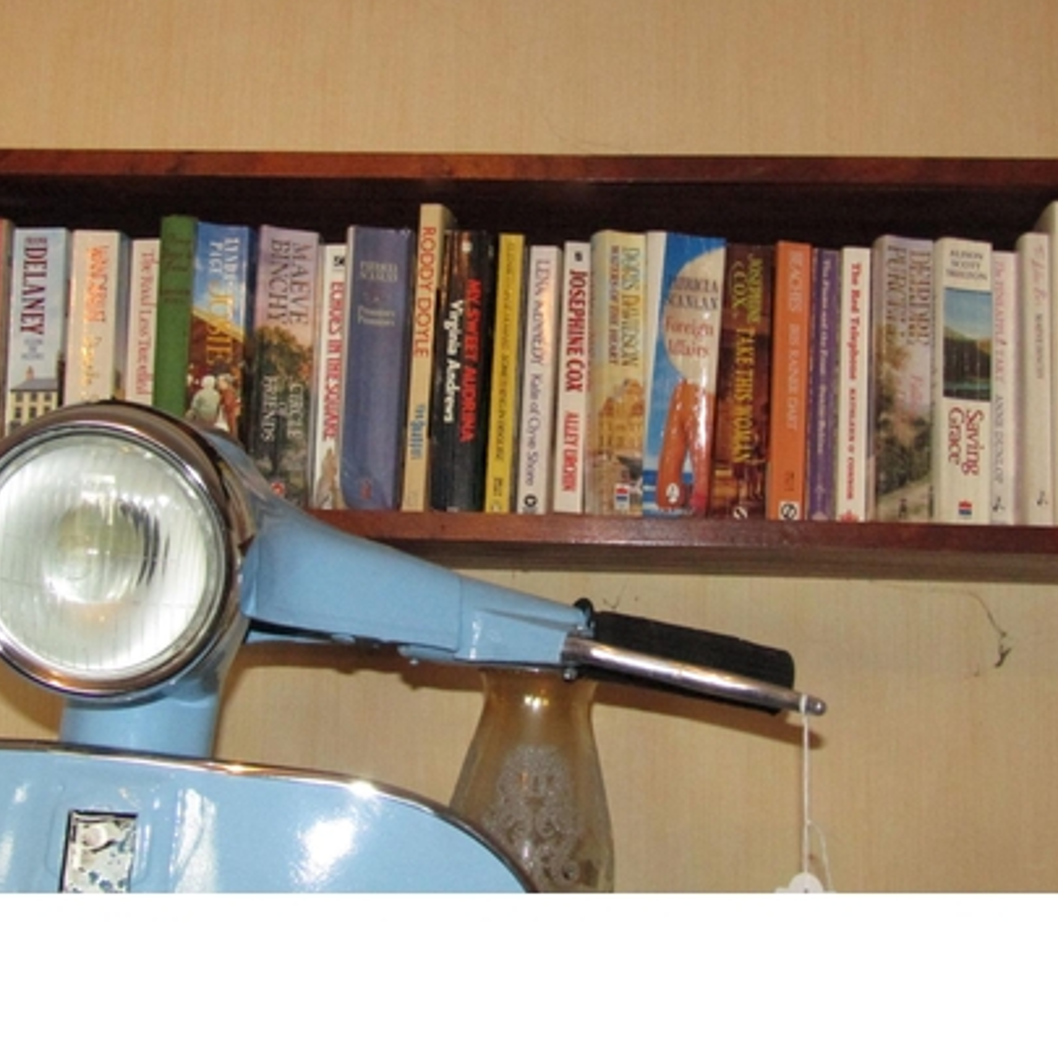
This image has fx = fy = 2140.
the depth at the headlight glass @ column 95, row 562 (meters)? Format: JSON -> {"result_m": 1.099}
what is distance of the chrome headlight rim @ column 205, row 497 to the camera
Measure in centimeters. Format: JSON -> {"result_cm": 109.1}
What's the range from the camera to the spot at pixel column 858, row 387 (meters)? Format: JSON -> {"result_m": 1.582}
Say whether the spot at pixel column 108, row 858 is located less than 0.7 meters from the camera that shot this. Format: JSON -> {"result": false}
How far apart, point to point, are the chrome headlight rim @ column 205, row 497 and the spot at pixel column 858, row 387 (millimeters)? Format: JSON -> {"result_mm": 643}
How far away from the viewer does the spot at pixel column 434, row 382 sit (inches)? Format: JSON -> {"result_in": 62.4}
